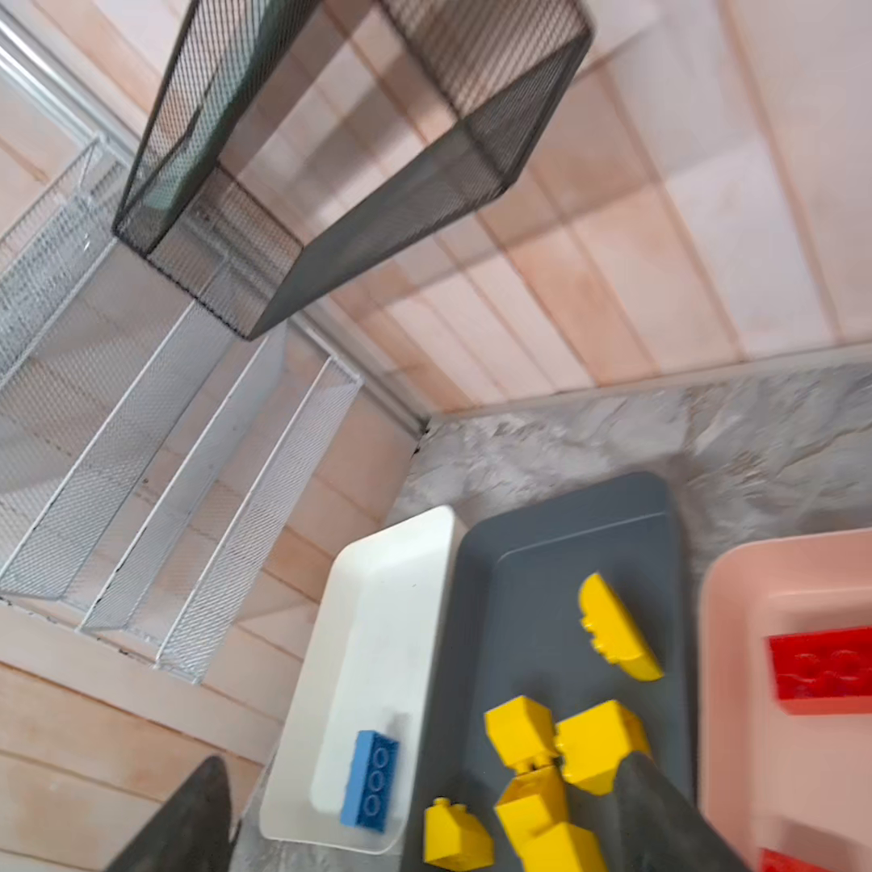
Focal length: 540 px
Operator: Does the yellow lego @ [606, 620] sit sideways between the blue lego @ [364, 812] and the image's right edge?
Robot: yes
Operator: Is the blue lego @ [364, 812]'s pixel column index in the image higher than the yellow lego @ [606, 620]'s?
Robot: no
